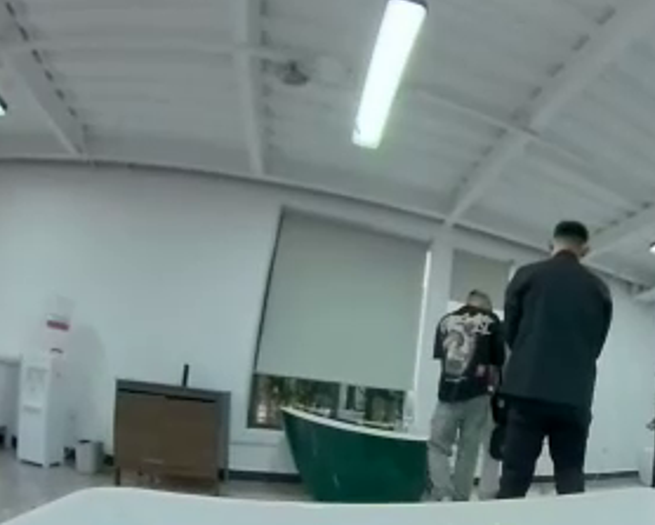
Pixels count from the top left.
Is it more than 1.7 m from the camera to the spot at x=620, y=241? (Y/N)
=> Y
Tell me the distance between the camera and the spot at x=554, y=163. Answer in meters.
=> Depth: 2.62 m.
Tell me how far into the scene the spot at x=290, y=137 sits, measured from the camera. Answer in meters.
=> 3.26 m, roughly.
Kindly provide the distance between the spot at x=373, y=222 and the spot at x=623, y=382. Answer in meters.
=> Somewhere around 3.68 m.
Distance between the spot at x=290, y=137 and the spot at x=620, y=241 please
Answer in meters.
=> roughly 3.33 m
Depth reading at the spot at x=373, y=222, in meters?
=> Looks like 3.70 m.
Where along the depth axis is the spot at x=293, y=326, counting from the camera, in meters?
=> The camera is 3.37 m from the spot at x=293, y=326.
